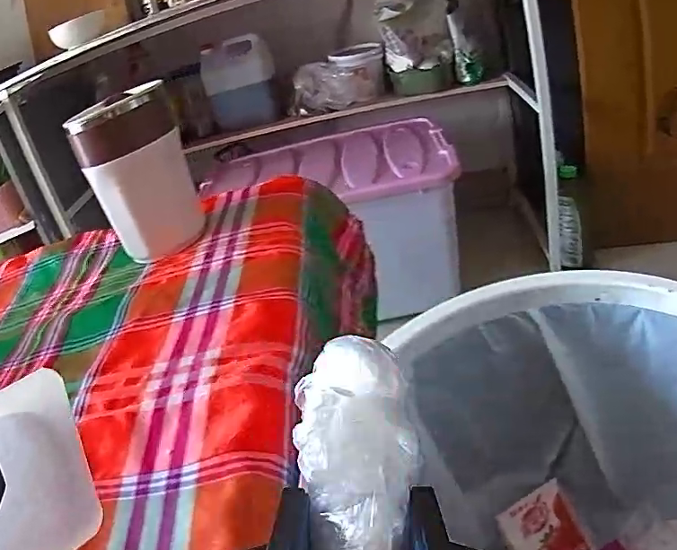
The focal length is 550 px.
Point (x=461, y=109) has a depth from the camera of 1.32 m.
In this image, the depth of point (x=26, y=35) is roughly 1.27 m.
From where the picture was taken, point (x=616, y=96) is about 1.02 m away.
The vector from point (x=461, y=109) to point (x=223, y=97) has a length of 0.58 m.
